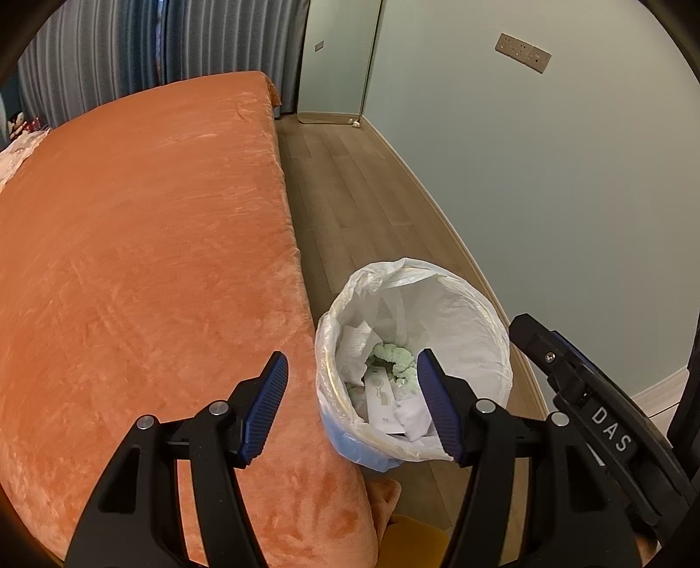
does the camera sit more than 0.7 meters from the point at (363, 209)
Yes.
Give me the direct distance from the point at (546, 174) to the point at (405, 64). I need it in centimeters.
~108.2 centimeters.
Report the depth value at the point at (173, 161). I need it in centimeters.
~45.2 centimeters.
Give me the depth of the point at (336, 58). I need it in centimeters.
~137.4 centimeters.
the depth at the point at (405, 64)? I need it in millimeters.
~1141 millimeters.
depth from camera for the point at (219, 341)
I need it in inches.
~10.9 inches.
